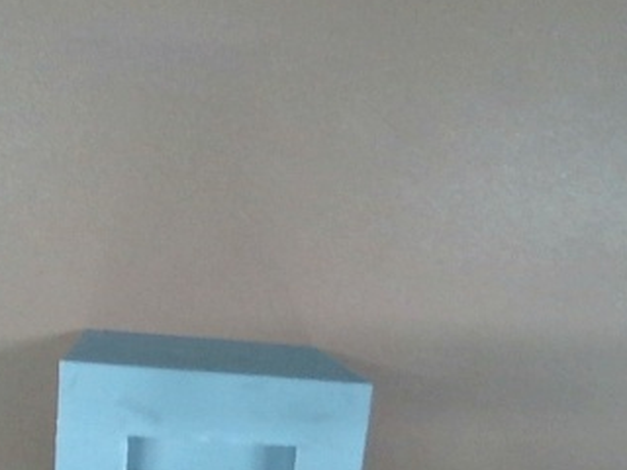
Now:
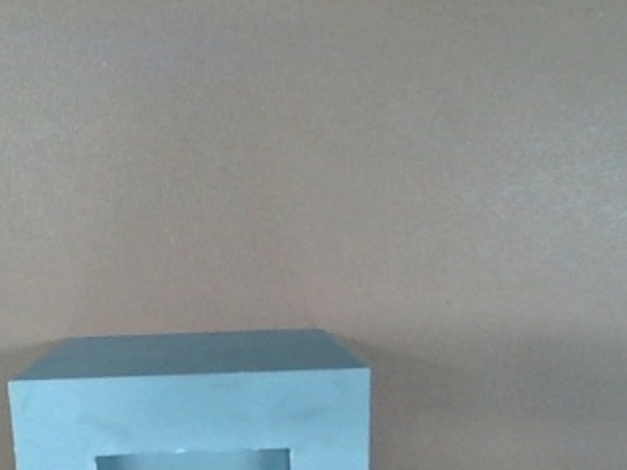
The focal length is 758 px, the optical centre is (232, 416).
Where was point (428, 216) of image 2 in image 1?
[377, 213]
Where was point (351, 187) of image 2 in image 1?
[308, 187]
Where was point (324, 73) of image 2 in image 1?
[281, 86]
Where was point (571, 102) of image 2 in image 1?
[498, 110]
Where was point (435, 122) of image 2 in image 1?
[381, 129]
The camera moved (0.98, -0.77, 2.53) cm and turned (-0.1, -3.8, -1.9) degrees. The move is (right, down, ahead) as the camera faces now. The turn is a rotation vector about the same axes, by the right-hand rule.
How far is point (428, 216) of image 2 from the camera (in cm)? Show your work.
In image 1: (377, 213)
Lens distortion: small
Without the rotation = (377, 213) rotated by (0.1, 3.8, 1.9) degrees = (437, 214)
Parallax in x = 437 − 428 = 9 px, too small to triangulate
Estimated depth ≈ 25.4 cm
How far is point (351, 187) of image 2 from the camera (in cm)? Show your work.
In image 1: (308, 187)
Lens distortion: small
Without the rotation = (308, 187) rotated by (0.1, 3.8, 1.9) degrees = (367, 187)
Parallax in x = 367 − 351 = 16 px
Pixels from centre = 367 − 232 = 135 px
Depth = (focal length × move right − pixels from centre × move ahead) ÷ parallax = (758 × 0.98 − 135 × 2.53) ÷ 16 = (742.84 − 341.55) ÷ 16 = 401.29 ÷ 16 = 25.1 cm
